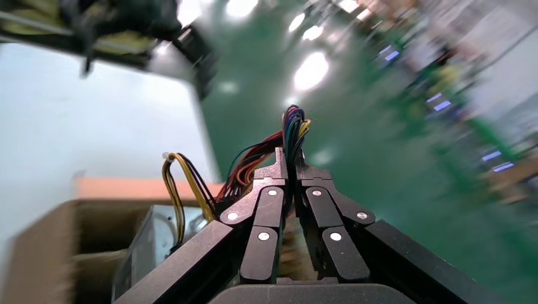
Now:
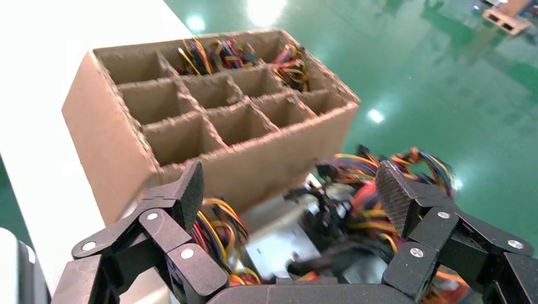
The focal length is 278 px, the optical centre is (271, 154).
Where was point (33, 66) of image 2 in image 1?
[16, 152]
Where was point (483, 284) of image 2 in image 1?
on the gripper
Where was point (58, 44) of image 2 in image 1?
[56, 132]
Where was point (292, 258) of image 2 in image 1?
out of view
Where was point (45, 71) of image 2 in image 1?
[25, 160]
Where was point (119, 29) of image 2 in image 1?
[125, 129]
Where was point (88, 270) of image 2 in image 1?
on the gripper
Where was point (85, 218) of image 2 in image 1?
out of view
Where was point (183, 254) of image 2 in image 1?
on the gripper
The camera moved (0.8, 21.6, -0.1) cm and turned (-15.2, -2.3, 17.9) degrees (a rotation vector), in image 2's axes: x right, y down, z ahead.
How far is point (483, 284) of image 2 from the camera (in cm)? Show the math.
In image 1: it moves with the camera, so can't triangulate
Estimated depth ~ 9.4 cm
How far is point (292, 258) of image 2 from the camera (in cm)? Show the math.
In image 1: out of view, so can't triangulate
Estimated depth ~ 32.2 cm
